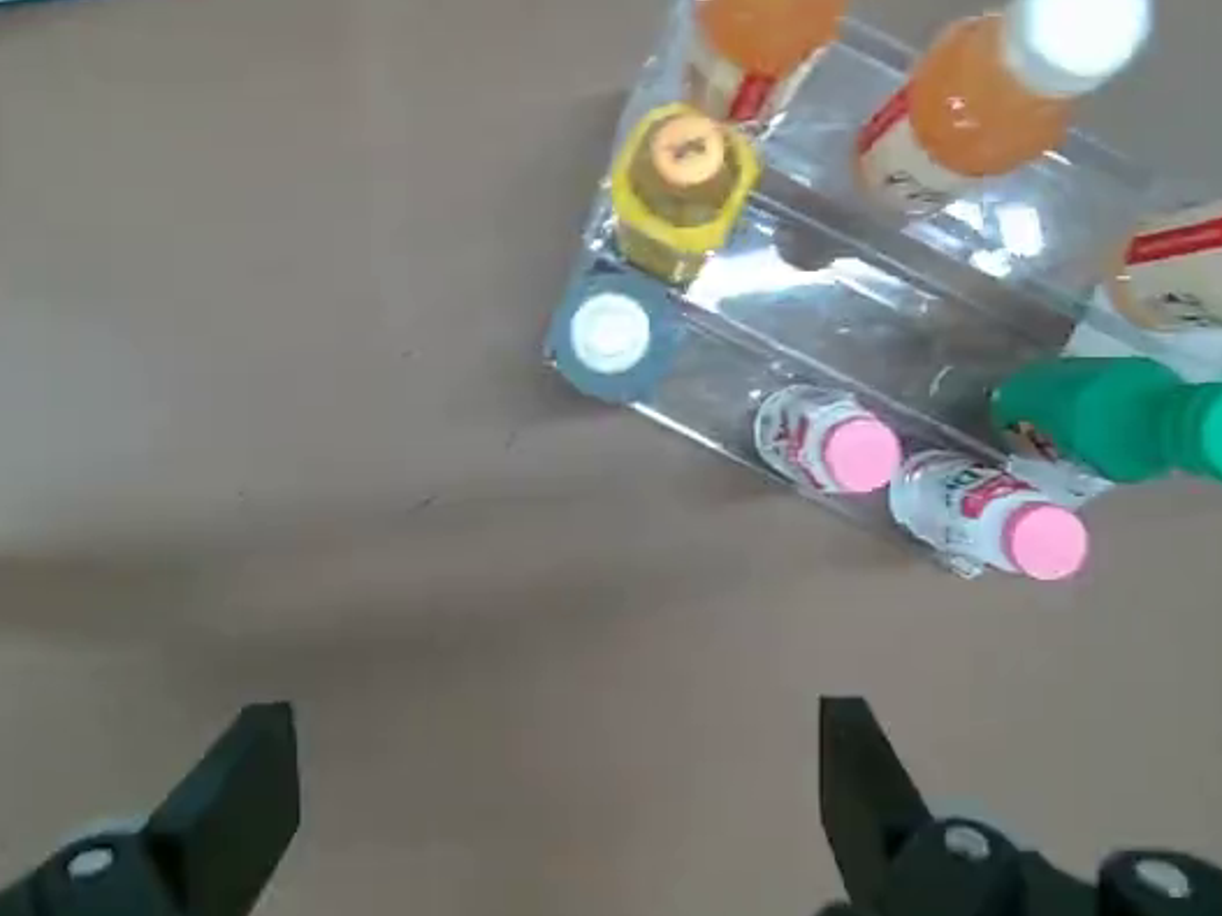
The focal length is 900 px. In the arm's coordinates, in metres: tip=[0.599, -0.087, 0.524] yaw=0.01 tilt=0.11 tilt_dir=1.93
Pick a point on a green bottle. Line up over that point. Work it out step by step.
Green bottle: at (1118, 416)
Where the gripper would land: (634, 457)
Gap right in the image ≈ 0.241 m
Gap up in the image ≈ 0.037 m
Image right, in the arm's axes = (cos(yaw), sin(yaw)) = (cos(0.01), sin(0.01)) = (1.000, 0.010)
Image up, in the arm's axes = (-sin(yaw), cos(yaw)) = (-0.010, 1.000)
Move = gap right * image right + gap up * image up = 0.241 * (1.000, 0.010) + 0.037 * (-0.010, 1.000) = (0.241, 0.039) m
Target = tip + move = (0.599, -0.087) + (0.241, 0.039) = (0.840, -0.048) m
Length of the move = sqrt(0.241^2 + 0.039^2) = 0.244 m
Already lined up (within 0.02 m)? 0.244 >= 0.02, so no
